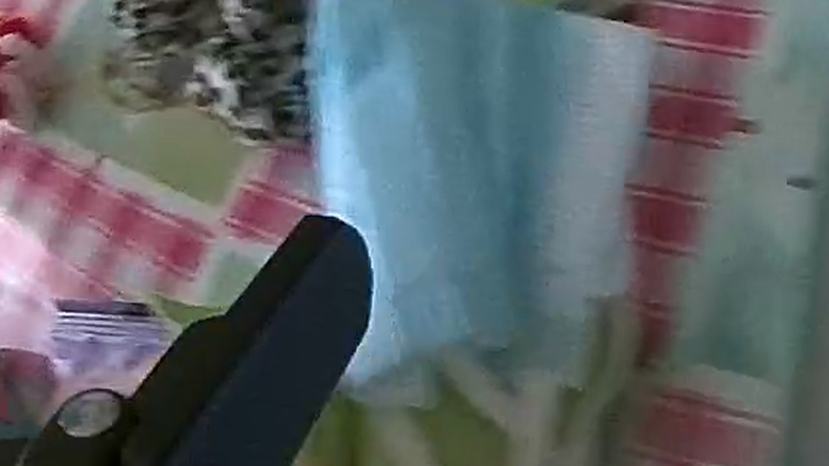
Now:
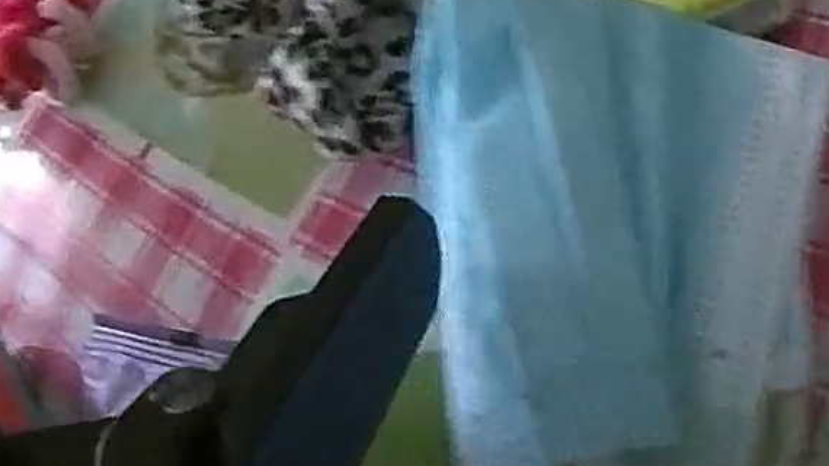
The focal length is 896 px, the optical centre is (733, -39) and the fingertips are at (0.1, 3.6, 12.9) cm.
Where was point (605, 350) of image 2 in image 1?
[461, 273]
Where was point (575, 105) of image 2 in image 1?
[434, 78]
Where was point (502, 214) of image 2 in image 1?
[375, 167]
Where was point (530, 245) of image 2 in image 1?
[398, 190]
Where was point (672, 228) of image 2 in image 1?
[515, 173]
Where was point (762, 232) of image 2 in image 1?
[593, 173]
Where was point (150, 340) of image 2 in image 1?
[109, 316]
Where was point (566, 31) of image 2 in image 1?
[428, 19]
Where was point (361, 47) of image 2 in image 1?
[271, 50]
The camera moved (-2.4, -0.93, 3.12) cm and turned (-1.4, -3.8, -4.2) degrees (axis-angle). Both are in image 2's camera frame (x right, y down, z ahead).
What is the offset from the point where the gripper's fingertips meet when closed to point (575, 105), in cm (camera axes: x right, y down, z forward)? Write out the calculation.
Match in image 1: (434, 78)
Lens distortion: too large to triangulate
Depth ≈ 14.0 cm
Right of the camera = (x - centre x) × depth / focal length = (575 - 733) × 14.0 / 896 = -2.5 cm
Down from the camera = (y - centre y) × depth / focal length = (105 - (-39)) × 14.0 / 896 = 2.2 cm
Offset = (right, down, depth) - fingertips = (-2.5, 2.2, 14.0) - (0.1, 3.6, 12.9) = (-2.6, -1.4, 1.1) cm
Is that point where the fingertips would close? maybe
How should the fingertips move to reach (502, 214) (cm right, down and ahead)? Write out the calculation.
Match in image 1: (375, 167)
Lens distortion: significant, but it mostly cancels in the depth
Without the rotation = (375, 167) rotated by (1.4, 3.8, 4.2) degrees = (431, 116)
Shift in y = 116 - 214 = -98 px
Pixels from centre = 116 - (-39) = 155 px
Depth = (focal length × move down - pixels from centre × move ahead) / shift = (896 × (-0.93) - 155 × 3.12) / (-98) = (-833.28 - 483.6) / (-98) = -1316.88 / (-98) = 13.4 cm
Right of the camera ≈ -3.7 cm
Down from the camera ≈ 4.0 cm
Offset = (right, down, depth) - fingertips = (-3.7, 4.0, 13.4) - (0.1, 3.6, 12.9) = (-3.8, 0.4, 0.5) cm
Is that point where the fingertips would close? maybe
